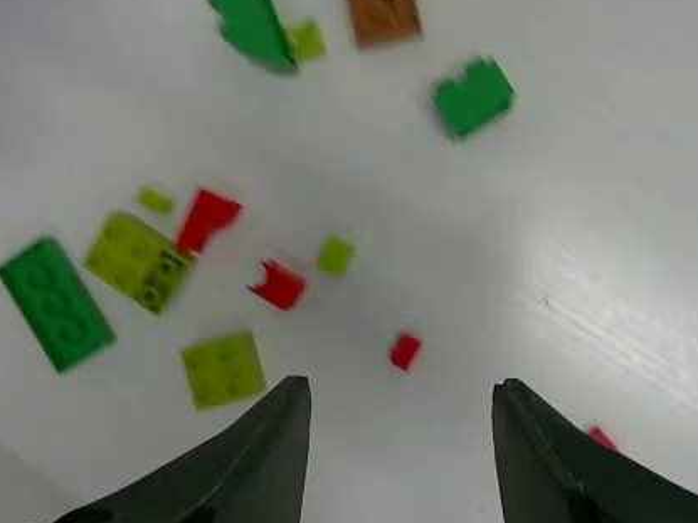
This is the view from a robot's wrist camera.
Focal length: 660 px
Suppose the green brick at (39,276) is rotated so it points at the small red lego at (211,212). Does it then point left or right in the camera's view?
right
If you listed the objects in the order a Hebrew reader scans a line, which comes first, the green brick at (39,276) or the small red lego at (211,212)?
the small red lego
